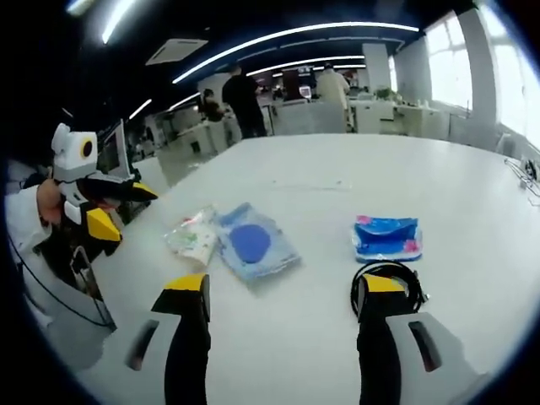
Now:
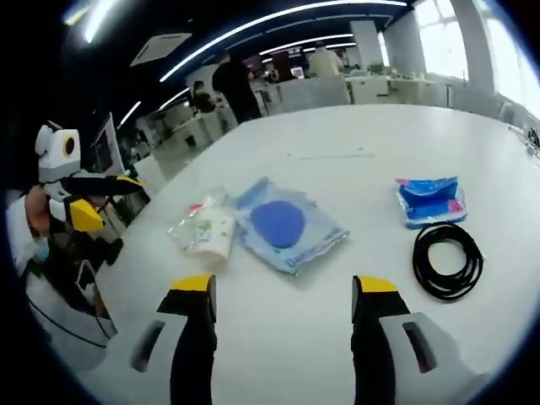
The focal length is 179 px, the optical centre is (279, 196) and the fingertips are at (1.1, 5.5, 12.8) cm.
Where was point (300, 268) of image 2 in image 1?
[256, 280]
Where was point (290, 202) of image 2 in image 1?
[262, 227]
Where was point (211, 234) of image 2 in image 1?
[195, 245]
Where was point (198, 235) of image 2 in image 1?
[186, 244]
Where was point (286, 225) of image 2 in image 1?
[255, 246]
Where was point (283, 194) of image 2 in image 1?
[259, 219]
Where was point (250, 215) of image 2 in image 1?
[229, 233]
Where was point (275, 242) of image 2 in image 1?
[244, 258]
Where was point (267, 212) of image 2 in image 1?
[243, 233]
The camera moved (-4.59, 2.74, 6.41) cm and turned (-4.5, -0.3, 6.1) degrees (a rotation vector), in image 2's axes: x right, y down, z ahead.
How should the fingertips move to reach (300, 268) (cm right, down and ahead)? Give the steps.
Same point in image 1: (256, 280)
Lens distortion: too large to triangulate
Depth: about 19.3 cm
Right of the camera: about 2.4 cm
Down from the camera: about 8.2 cm
From the fingertips = (right, down, depth) - fingertips = (2.4, 8.2, 19.3) - (1.1, 5.5, 12.8) = (1.3, 2.7, 6.5) cm
Is that point where the fingertips would close? no
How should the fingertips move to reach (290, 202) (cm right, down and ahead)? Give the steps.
Same point in image 1: (262, 227)
Lens distortion: small
Corrected for the turn = (262, 227) rotated by (4.5, 0.3, -6.1) degrees = (266, 214)
Shift in x = 266 - 290 = -24 px
Pixels from centre = 266 - 279 = -13 px
Depth = (focal length * move right - pixels from centre * move ahead) / shift = (179 * (-4.59) - (-13) * 6.41) / (-24) = (-821.61 - (-83.33)) / (-24) = -738.28 / (-24) = 30.8 cm
Right of the camera = (x - centre x) * depth / focal length = (290 - 279) * 30.8 / 179 = 1.9 cm
Down from the camera = (y - centre y) * depth / focal length = (202 - 196) * 30.8 / 179 = 1.0 cm
From the fingertips = (right, down, depth) - fingertips = (1.9, 1.0, 30.8) - (1.1, 5.5, 12.8) = (0.8, -4.5, 18.0) cm
Is that point where the fingertips would close? no
